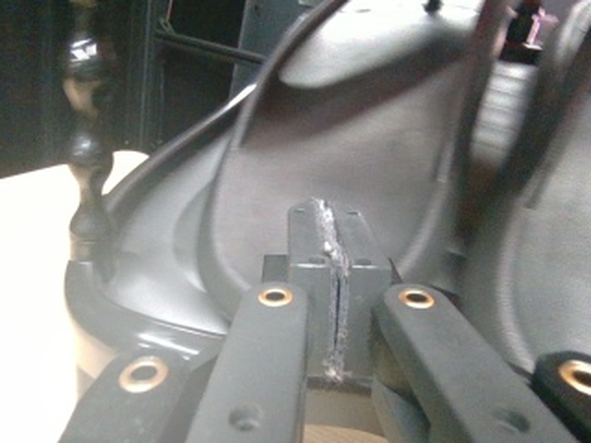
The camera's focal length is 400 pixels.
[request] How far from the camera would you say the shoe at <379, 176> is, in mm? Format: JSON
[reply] {"value_mm": 153}
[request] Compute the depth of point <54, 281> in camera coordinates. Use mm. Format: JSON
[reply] {"value_mm": 295}
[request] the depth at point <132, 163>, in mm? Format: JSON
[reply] {"value_mm": 535}
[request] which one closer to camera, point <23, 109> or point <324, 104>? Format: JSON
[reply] {"value": "point <324, 104>"}
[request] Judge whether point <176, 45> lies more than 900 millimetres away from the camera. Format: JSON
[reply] {"value": true}
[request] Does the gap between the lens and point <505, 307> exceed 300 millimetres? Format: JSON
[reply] {"value": false}
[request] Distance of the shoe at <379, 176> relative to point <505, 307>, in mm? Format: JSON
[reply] {"value_mm": 65}
